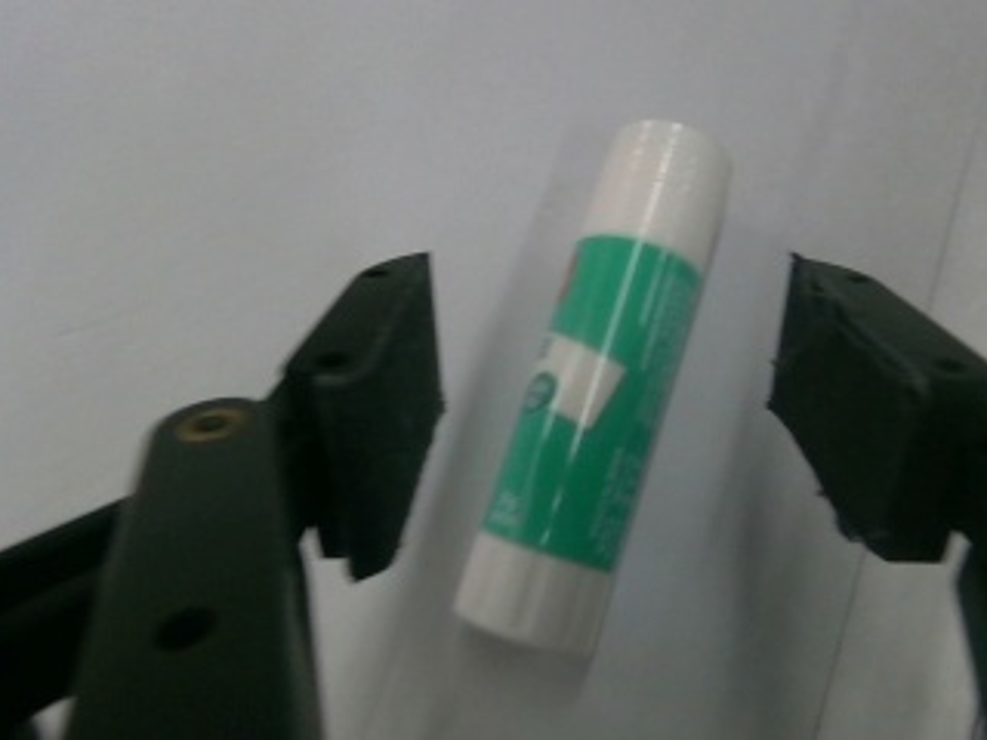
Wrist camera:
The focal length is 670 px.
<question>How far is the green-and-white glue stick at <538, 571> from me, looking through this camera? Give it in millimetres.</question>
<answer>107 mm.</answer>
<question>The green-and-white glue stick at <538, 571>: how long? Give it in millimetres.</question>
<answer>95 mm.</answer>
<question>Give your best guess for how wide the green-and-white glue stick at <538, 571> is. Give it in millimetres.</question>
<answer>23 mm.</answer>
